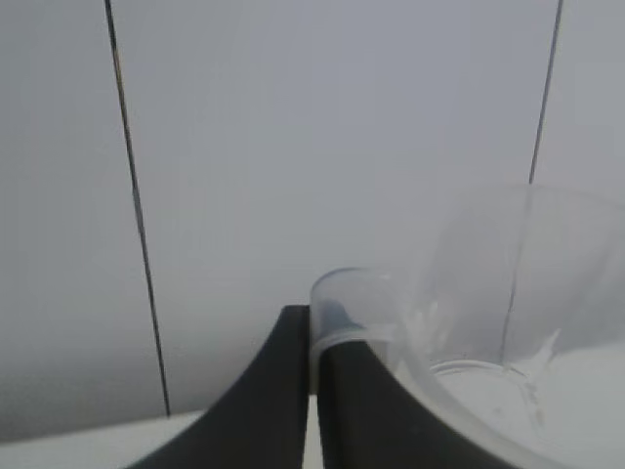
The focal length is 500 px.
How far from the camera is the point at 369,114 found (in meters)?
0.417

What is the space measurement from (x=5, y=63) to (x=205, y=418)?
1.224 ft

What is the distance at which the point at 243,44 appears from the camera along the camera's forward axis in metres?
0.377

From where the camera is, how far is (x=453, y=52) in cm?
40.9

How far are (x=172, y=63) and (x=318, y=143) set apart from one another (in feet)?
0.419

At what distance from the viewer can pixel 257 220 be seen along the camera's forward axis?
1.459 ft

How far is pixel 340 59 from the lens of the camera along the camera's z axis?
0.395 metres

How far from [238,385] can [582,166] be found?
1.568ft

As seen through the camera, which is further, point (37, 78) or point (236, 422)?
point (37, 78)

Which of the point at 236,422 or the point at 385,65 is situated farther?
the point at 385,65

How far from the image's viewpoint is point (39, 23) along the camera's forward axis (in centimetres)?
34.9

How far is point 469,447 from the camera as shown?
6.6cm

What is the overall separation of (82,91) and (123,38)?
0.163ft

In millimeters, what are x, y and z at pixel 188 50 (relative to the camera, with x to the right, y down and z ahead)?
(-95, -125, 371)

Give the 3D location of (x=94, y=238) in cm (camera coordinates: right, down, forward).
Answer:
(-18.7, 1.5, 42.4)

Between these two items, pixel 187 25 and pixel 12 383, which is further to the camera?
pixel 12 383

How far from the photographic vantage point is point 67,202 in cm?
40.7

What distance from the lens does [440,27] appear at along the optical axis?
0.400m

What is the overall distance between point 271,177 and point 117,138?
0.123m

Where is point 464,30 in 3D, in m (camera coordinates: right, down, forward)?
(0.116, -0.152, 0.404)

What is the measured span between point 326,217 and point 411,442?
1.281ft

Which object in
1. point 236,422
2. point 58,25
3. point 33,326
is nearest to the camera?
point 236,422

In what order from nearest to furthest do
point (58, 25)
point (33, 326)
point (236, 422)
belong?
point (236, 422) < point (58, 25) < point (33, 326)
